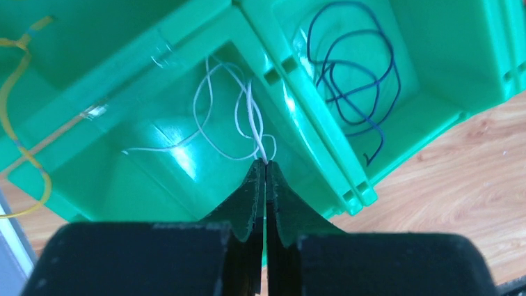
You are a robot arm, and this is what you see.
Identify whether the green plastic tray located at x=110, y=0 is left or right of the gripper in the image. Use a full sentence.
To grasp the green plastic tray located at x=110, y=0, the jaws have to slide left.
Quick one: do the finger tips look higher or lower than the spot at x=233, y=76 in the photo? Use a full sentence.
In the photo, the finger tips appear lower than the spot at x=233, y=76.
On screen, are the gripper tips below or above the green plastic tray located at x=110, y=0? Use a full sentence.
The gripper tips appear below the green plastic tray located at x=110, y=0 in the shot.
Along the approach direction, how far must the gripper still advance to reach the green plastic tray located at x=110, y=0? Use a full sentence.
The forward offset of the green plastic tray located at x=110, y=0 from the gripper's fingertips along the gripper's pointing direction is 8.8 cm.
